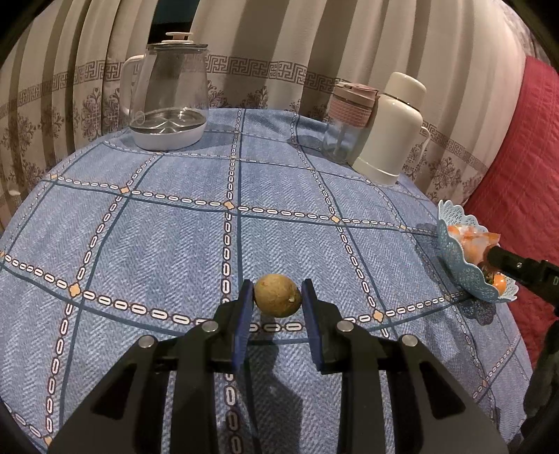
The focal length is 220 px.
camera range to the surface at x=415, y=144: 0.559 m
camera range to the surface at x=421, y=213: 0.350 m
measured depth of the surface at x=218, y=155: 0.318 m
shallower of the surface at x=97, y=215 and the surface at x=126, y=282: The surface at x=126, y=282
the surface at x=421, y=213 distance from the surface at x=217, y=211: 0.366 m
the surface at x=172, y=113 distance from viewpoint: 0.336 m
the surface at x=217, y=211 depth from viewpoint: 0.216 m
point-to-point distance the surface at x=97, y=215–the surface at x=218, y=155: 0.209 m
